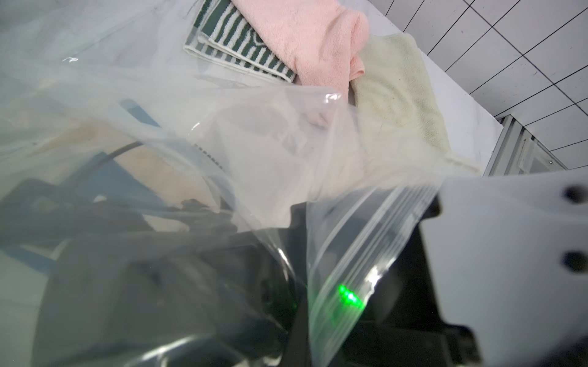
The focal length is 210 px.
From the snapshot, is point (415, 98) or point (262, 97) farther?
point (415, 98)

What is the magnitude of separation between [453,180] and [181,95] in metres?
0.35

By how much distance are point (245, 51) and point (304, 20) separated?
123 mm

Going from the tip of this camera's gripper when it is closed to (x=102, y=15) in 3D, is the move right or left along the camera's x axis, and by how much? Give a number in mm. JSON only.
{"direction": "left", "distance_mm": 296}

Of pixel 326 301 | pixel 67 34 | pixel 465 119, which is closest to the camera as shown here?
pixel 326 301

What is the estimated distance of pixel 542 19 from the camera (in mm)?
354

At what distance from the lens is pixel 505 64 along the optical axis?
1.383 ft

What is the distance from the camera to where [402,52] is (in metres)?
0.42

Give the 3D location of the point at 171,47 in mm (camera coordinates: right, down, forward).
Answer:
(-201, -199, 320)

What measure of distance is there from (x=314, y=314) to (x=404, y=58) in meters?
0.49

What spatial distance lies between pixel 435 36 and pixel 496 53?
124mm

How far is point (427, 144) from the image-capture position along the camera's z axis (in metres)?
0.38

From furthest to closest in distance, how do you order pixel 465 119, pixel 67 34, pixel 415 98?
pixel 465 119
pixel 415 98
pixel 67 34

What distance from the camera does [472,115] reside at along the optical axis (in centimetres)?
45.4

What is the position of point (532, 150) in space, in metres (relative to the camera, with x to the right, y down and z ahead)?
(0.514, -0.068, 0.457)

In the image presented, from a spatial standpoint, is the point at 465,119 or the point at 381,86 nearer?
the point at 381,86

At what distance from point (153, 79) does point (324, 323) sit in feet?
1.22

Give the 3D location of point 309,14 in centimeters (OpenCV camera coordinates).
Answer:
(1.5, -28.7, 37.2)

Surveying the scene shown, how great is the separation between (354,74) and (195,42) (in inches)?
10.80

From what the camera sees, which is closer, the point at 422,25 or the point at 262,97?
the point at 262,97

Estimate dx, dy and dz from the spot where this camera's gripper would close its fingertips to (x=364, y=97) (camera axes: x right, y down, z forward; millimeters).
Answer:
(117, -199, 285)

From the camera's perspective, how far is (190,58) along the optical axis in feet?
1.06

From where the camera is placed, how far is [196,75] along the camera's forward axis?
1.045 feet

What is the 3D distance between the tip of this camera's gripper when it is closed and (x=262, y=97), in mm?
313

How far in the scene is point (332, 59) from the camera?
352mm

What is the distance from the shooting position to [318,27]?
373 mm
